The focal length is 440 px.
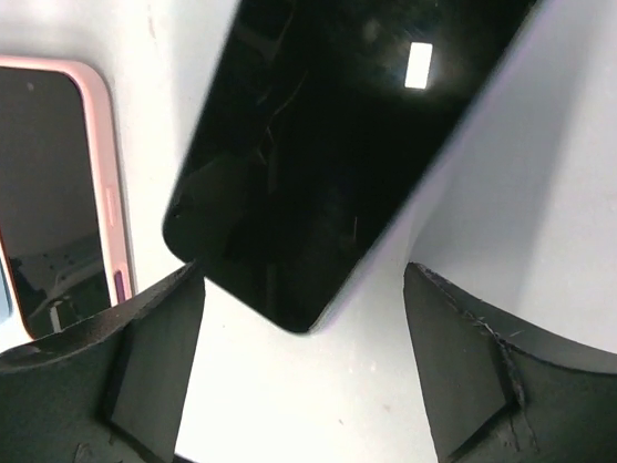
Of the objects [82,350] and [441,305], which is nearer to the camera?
[82,350]

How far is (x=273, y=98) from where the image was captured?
0.131 meters

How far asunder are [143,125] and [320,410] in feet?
0.468

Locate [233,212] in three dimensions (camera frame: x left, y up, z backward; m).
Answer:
(0.026, 0.007, -0.151)

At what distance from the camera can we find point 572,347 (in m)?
0.078

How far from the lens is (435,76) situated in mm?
112

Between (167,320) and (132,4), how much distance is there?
0.116 meters

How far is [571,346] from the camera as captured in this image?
0.260ft

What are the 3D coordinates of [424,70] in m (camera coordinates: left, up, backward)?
(-0.031, 0.042, -0.113)

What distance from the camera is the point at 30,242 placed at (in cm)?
20.6

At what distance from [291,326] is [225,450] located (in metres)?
0.112

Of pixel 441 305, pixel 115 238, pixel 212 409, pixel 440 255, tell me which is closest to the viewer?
pixel 441 305

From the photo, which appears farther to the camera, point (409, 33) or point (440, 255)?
point (440, 255)

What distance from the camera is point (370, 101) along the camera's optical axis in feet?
0.396

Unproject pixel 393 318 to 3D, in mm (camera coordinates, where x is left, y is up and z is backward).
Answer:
(-32, -32, -163)

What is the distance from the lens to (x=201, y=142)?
14.5 centimetres

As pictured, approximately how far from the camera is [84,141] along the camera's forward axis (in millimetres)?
170

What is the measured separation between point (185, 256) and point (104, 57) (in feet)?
0.275

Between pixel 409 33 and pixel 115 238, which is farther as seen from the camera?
pixel 115 238

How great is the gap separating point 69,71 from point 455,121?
141 mm

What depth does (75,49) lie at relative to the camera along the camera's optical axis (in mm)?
169

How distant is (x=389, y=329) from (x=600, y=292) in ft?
0.230

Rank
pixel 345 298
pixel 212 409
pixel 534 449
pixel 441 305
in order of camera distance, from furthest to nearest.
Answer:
pixel 212 409, pixel 345 298, pixel 441 305, pixel 534 449
